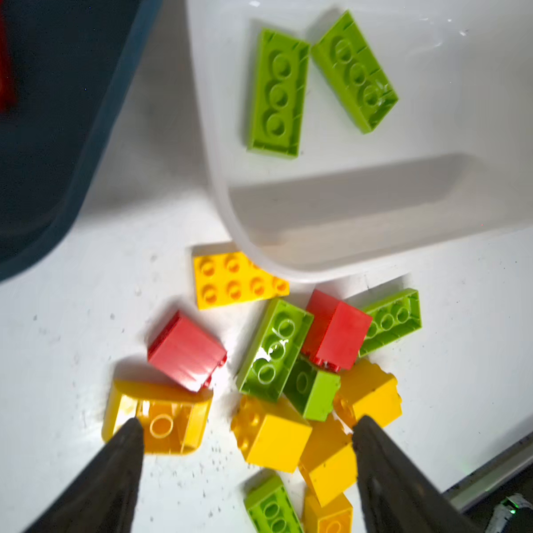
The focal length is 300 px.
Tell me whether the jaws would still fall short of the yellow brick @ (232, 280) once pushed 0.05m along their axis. Yep
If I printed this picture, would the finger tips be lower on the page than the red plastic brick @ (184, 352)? Yep
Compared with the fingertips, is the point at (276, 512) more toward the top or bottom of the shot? Bottom
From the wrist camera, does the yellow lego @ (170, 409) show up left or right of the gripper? Left
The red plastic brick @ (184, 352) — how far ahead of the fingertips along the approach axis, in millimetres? Roughly 79mm
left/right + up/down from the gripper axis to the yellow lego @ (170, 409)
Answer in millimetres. 45mm left; 68mm down
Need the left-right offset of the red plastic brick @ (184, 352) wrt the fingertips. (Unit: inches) 1.4in left
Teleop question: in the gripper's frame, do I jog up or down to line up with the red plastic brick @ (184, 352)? Down
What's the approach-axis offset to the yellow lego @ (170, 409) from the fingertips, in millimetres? Roughly 63mm
